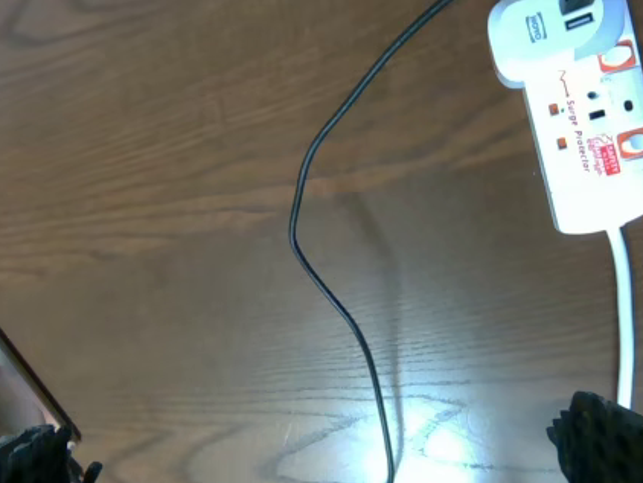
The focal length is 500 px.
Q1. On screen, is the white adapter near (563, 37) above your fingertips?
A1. Yes.

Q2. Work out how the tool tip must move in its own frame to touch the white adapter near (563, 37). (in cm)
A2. Right by 14.9 cm, up by 7.5 cm and forward by 23.5 cm.

